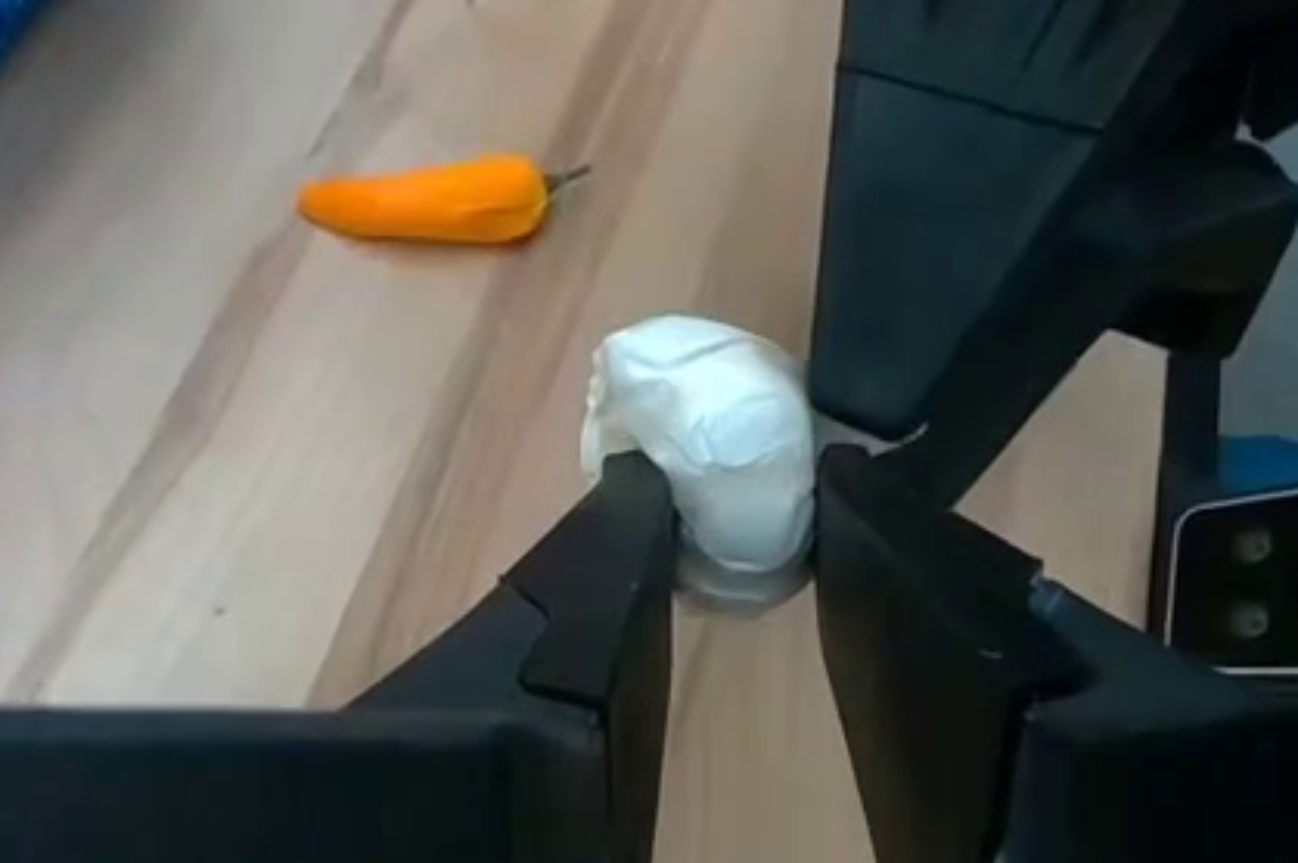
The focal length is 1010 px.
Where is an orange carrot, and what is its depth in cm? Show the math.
Pixel: (476, 200)
Edge pixels: (299, 200), (548, 200)
Apparent size = 548 - 299 = 249 px
Real size ≈ 5.4 cm
Distance = focal length × real size / apparent size = 1010 × 5.4 / 249 = 21.9 cm
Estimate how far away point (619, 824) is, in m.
0.064
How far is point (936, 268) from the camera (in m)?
0.102
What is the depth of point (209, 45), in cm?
22.5
